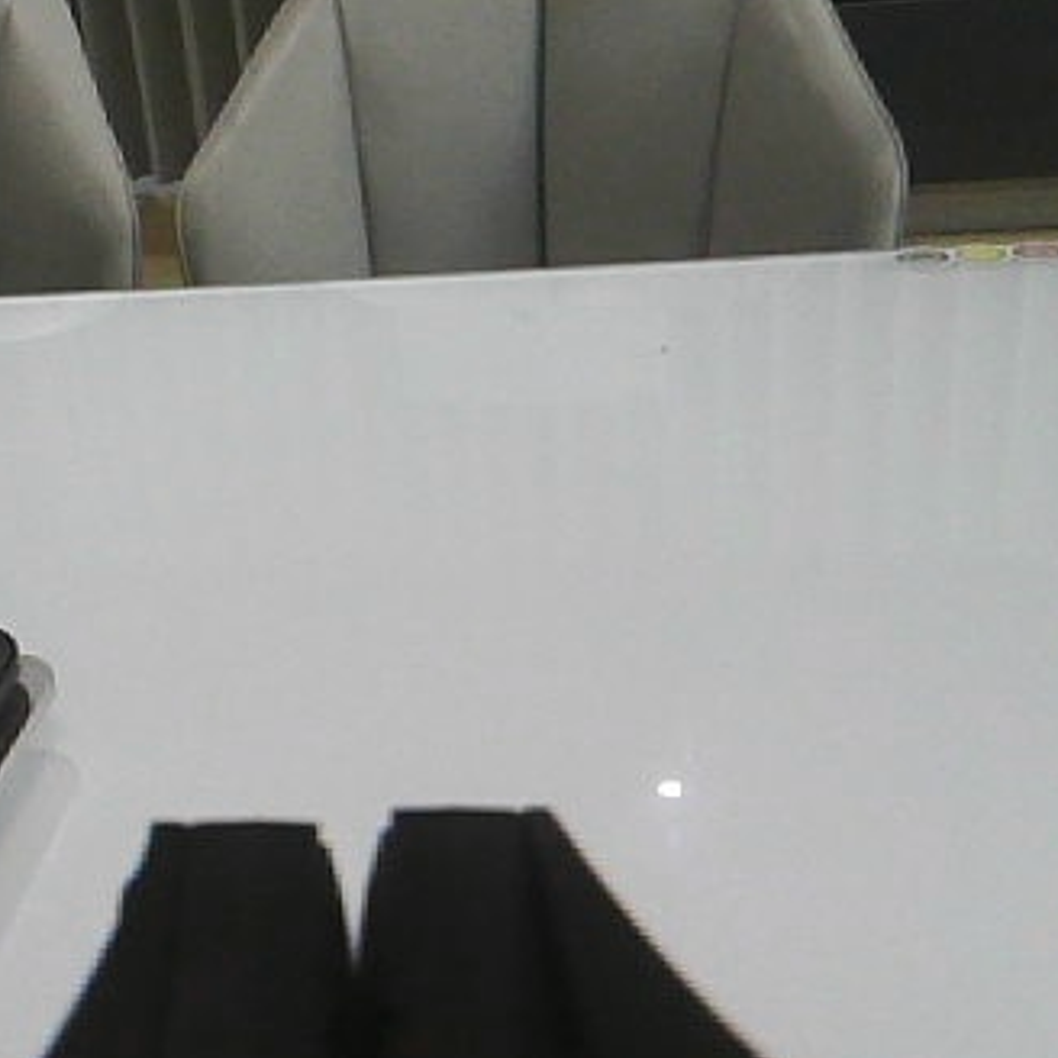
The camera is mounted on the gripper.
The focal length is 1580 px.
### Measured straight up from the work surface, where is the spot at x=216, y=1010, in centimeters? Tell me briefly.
It's 19.4 centimeters up.

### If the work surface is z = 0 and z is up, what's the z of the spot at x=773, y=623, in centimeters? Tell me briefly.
It's 0.0 centimeters up.

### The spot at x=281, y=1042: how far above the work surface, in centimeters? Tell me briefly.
It's 19.4 centimeters up.

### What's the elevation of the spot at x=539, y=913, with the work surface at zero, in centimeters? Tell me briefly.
Its height is 19.0 centimeters.

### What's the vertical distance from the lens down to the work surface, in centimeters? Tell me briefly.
It's 26.2 centimeters up.

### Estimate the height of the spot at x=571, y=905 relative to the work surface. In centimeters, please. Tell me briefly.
Its height is 19.1 centimeters.

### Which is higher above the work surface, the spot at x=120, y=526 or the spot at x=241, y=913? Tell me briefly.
It's the spot at x=241, y=913.

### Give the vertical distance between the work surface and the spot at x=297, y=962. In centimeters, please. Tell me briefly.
It's 19.2 centimeters up.

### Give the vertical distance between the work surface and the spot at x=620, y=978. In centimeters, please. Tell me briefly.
Its height is 19.4 centimeters.

